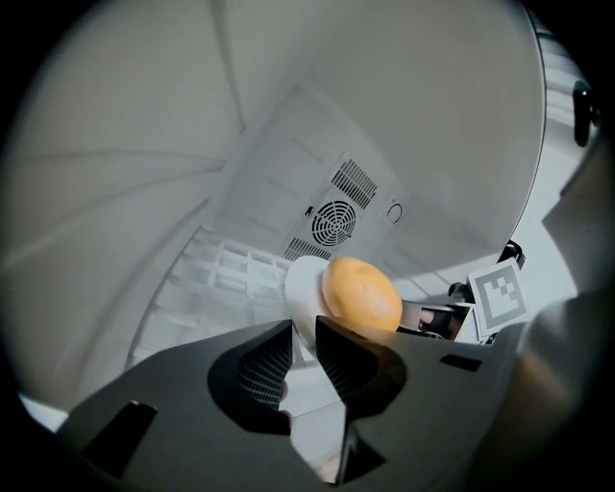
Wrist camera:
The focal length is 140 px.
straight-line distance pixel <413, 270> to pixel <335, 249> (inches): 6.6
pixel <214, 139> depth (from camera) (inches): 2.6
distance between pixel <259, 156> and pixel <214, 139> (inches): 3.9
camera depth of pixel <335, 249> (inches): 10.5
pixel <282, 229> range from camera (inches): 8.5
camera-to-pixel <340, 242> distance (inches): 10.2
estimated 3D distance, pixel <345, 255> to pixel <340, 242> (inches): 1.6
